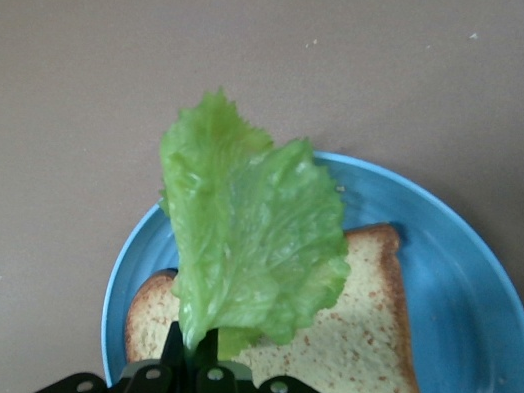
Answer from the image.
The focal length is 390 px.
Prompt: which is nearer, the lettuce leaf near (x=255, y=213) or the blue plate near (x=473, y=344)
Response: Pretty sure it's the lettuce leaf.

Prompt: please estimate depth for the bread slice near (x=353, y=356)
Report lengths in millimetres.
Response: About 168mm.

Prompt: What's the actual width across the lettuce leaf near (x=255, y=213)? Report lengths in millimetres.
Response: Approximately 66mm.

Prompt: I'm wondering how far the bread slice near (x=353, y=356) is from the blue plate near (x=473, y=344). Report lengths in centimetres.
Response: I get 5.4cm.

